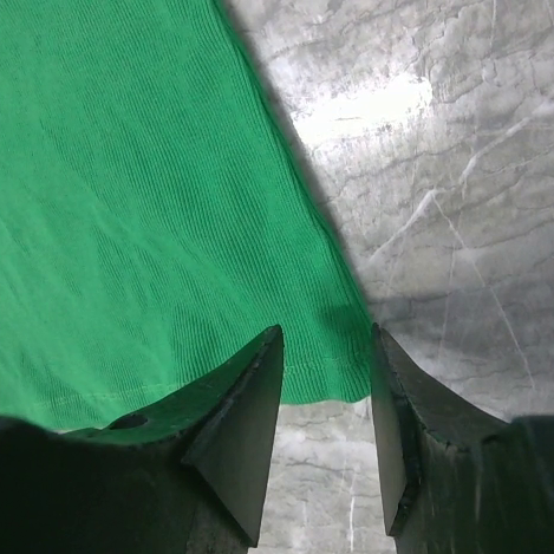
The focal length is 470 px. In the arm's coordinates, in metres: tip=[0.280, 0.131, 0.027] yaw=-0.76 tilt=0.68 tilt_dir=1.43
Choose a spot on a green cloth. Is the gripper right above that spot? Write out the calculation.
Green cloth: pixel (138, 225)
Going straight down, the gripper lands at: (344, 322)
Error right in the image ≈ -0.091 m
Error up in the image ≈ 0.027 m
Image right, in the arm's axes = (cos(yaw), sin(yaw)) = (cos(-0.76), sin(-0.76)) = (0.725, -0.689)
Image up, in the arm's axes = (-sin(yaw), cos(yaw)) = (0.689, 0.725)
Move = error right × image right + error up × image up = -0.091 × (0.725, -0.689) + 0.027 × (0.689, 0.725) = (-0.047, 0.082) m
New position = tip + move = (0.280, 0.131) + (-0.047, 0.082) = (0.233, 0.213) m
Length of the move = √((-0.047)² + 0.082²) = 0.095 m
Lined up (within 0.02 m)? 0.095 ≥ 0.02, so no
